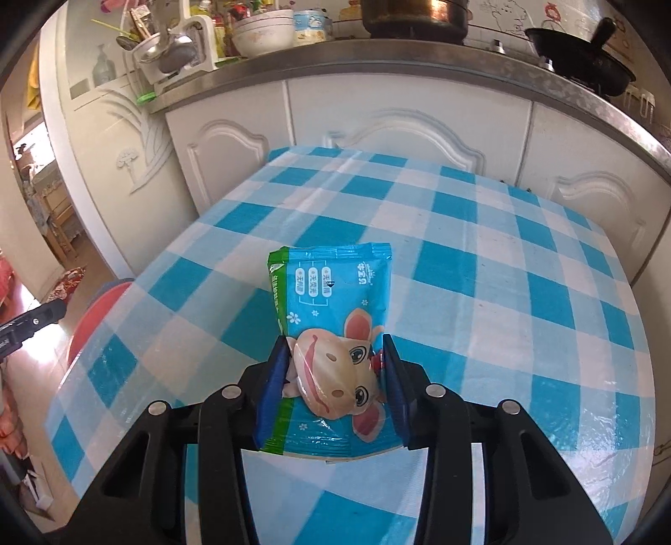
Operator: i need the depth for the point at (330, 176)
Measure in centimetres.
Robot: 34.3
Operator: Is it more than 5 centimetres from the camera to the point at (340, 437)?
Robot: Yep.
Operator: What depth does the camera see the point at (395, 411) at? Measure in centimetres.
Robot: 8.1
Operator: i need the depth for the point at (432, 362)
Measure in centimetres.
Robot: 15.6
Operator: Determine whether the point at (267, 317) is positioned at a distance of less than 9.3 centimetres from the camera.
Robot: Nope.
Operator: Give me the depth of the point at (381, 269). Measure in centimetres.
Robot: 12.9
